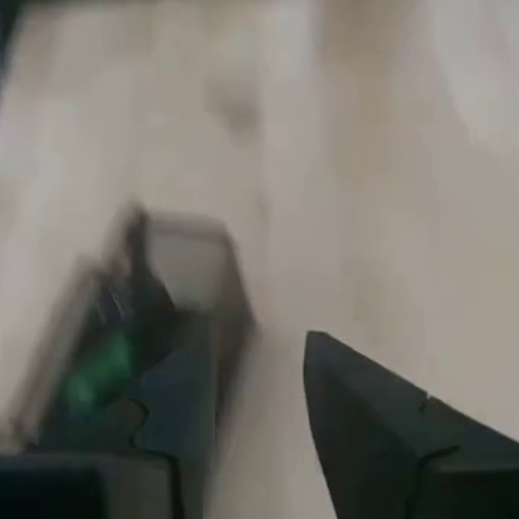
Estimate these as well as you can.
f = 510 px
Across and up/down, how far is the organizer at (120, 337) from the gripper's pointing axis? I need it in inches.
Left: 2.7 in; down: 3.2 in.
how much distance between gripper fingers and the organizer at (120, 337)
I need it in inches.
Roughly 8.1 in.
